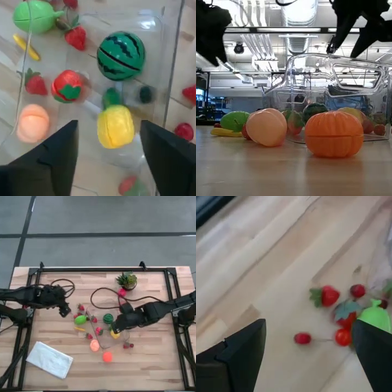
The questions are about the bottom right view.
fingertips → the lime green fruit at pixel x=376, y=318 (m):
0.16
